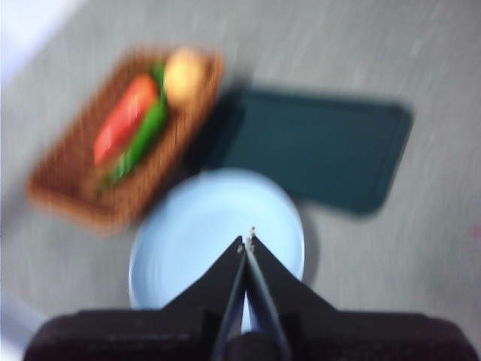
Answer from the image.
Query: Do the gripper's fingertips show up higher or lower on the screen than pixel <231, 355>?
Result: Higher
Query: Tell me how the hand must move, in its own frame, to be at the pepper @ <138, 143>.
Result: 153mm left; 55mm down; 365mm forward
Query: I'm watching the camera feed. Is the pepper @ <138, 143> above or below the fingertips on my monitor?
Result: Above
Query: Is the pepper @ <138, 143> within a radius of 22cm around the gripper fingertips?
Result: No
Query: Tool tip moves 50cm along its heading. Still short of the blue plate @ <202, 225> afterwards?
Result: No
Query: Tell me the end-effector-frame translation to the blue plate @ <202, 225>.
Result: 55mm left; 131mm down; 264mm forward
